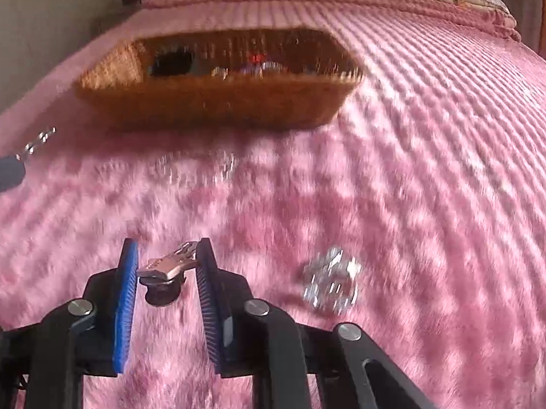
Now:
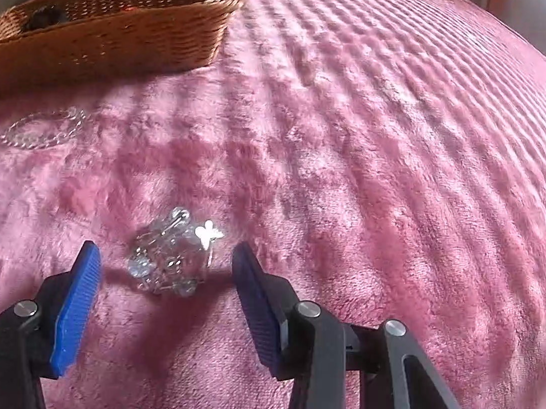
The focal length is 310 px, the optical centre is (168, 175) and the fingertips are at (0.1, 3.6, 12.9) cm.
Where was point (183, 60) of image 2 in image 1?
[312, 120]
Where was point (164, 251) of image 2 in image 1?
[324, 281]
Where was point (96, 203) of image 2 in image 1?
[265, 240]
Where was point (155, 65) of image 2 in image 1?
[289, 121]
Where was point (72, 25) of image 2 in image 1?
[217, 78]
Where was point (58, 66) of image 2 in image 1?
[204, 111]
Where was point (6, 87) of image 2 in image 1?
[138, 121]
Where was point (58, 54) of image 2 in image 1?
[206, 103]
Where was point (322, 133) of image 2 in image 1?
[420, 193]
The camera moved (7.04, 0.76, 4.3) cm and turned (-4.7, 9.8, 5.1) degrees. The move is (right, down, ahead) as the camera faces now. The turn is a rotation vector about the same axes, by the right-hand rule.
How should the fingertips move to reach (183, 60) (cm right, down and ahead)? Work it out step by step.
In image 1: (312, 120)
Lens distortion: too large to triangulate
Depth by eye ≈ 23.2 cm
Right of the camera ≈ 1.2 cm
Down from the camera ≈ -9.1 cm
Offset = (right, down, depth) − fingertips = (1.2, -9.1, 23.2) − (0.1, 3.6, 12.9) = (1.1, -12.7, 10.3) cm
Between the fingers? no
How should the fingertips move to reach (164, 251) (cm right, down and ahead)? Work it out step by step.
In image 1: (324, 281)
Lens distortion: too large to triangulate
Depth by eye ≈ 13.3 cm
Right of the camera = (x − centre x) × depth / focal length = (164 − 168) × 13.3 / 310 = -0.2 cm
Down from the camera = (y − centre y) × depth / focal length = (251 − 175) × 13.3 / 310 = 3.3 cm
Offset = (right, down, depth) − fingertips = (-0.2, 3.3, 13.3) − (0.1, 3.6, 12.9) = (-0.3, -0.3, 0.4) cm
Between the fingers? yes
